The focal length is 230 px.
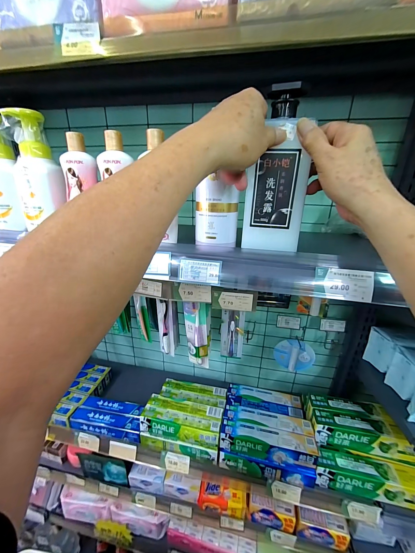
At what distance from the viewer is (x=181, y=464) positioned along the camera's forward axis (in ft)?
1.770

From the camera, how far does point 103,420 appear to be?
578 mm

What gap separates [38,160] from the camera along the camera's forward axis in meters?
0.376

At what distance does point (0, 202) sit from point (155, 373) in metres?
0.701

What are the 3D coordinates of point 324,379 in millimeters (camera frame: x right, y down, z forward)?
(361, 320, 709)

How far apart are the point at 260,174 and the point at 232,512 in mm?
797

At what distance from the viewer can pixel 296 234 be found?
322 mm

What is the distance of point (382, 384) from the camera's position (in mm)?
490

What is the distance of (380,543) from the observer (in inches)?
21.55

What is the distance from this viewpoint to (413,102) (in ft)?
1.396

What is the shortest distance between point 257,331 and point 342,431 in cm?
30.3

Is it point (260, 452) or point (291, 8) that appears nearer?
point (291, 8)

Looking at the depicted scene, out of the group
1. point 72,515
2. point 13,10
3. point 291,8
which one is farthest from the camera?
point 72,515

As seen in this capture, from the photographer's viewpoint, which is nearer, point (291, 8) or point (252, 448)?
point (291, 8)

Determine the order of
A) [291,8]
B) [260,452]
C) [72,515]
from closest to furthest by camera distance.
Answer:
1. [291,8]
2. [260,452]
3. [72,515]

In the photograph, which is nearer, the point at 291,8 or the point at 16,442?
the point at 16,442

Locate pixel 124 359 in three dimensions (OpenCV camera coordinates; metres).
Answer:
(-0.323, 0.325, 0.895)

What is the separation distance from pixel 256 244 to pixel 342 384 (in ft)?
1.830

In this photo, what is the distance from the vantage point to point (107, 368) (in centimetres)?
73.6

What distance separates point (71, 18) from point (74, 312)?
41.4cm

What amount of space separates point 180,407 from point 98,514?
60.9cm

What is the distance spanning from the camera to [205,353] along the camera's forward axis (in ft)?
1.781

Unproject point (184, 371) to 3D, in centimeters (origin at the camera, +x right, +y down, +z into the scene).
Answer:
(-8.3, 33.6, 81.2)
